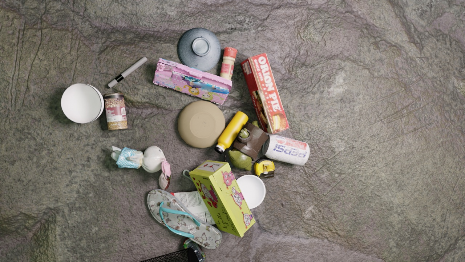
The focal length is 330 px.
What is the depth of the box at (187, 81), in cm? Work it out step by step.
Edges: (155, 69), (229, 93)
True span ≈ 23.2 cm
Apparent span = √((229 − 155)² + (93 − 69)²) = 78 px
Depth = focal length × true span ÷ apparent span = 330 × 23.2 ÷ 78 = 98.2 cm
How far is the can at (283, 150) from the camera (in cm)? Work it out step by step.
Edges: (263, 144), (309, 156)
True span ≈ 15.2 cm
Apparent span = √((309 − 263)² + (156 − 144)²) = 48 px
Depth = focal length × true span ÷ apparent span = 330 × 15.2 ÷ 48 = 104.5 cm
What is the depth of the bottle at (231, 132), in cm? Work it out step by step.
Edges: (244, 113), (217, 152)
True span ≈ 14.8 cm
Apparent span = √((244 − 217)² + (152 − 113)²) = 47 px
Depth = focal length × true span ÷ apparent span = 330 × 14.8 ÷ 47 = 103.9 cm
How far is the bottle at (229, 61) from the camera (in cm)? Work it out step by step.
Edges: (231, 47), (224, 78)
True span ≈ 9.9 cm
Apparent span = √((231 − 224)² + (78 − 47)²) = 32 px
Depth = focal length × true span ÷ apparent span = 330 × 9.9 ÷ 32 = 102.1 cm
